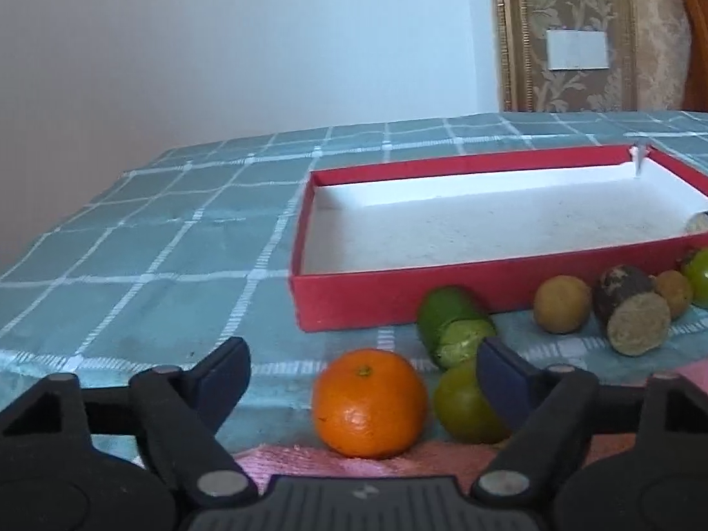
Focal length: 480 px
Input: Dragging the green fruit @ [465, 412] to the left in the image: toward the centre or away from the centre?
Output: toward the centre
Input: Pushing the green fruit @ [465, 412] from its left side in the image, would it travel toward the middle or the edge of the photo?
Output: the edge
